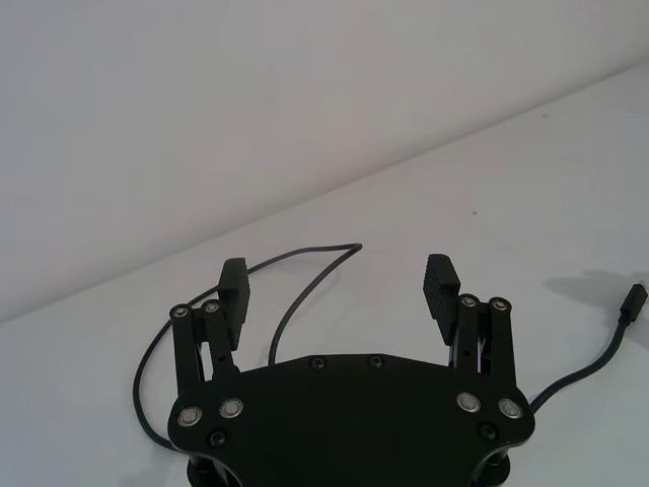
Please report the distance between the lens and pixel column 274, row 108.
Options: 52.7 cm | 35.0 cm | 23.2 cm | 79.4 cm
52.7 cm
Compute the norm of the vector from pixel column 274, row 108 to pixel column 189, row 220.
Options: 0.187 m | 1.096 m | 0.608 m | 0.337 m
0.187 m
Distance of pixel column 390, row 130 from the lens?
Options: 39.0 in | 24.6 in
24.6 in
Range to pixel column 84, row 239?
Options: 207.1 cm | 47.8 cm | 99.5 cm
47.8 cm
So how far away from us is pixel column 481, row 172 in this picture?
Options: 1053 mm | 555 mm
555 mm
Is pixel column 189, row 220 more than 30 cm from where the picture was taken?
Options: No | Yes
Yes
